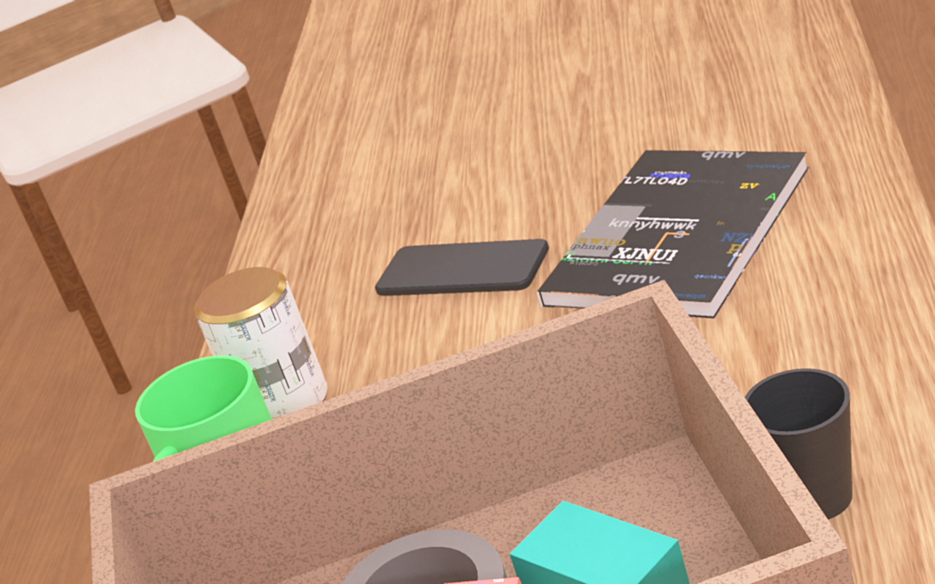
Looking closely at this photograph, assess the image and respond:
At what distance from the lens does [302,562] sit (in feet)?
3.77

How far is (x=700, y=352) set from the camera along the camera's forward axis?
1.04 metres

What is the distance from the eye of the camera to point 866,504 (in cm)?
106.5

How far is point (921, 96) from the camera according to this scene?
3.10 meters

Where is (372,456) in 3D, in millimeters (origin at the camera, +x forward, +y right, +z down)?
(1121, -63, 109)

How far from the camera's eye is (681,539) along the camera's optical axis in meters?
1.08

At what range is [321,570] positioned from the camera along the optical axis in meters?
1.15

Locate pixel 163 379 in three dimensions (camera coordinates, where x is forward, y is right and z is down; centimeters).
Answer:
(123.6, -22.2, 6.4)

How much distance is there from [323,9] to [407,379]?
105.3 centimetres

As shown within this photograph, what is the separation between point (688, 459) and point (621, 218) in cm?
32.2

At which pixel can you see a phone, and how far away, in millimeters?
[463, 268], 1431 millimeters

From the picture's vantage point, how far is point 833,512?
1060 mm

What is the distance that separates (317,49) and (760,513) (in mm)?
1107

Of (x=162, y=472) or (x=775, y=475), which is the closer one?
(x=775, y=475)

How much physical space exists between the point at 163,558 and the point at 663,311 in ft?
1.21

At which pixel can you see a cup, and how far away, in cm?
[817,444], 102.2 cm

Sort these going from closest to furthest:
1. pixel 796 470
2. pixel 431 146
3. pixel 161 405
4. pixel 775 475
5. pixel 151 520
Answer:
pixel 775 475 → pixel 796 470 → pixel 151 520 → pixel 161 405 → pixel 431 146

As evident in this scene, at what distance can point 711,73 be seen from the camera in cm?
163.4

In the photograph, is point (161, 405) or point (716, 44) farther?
point (716, 44)
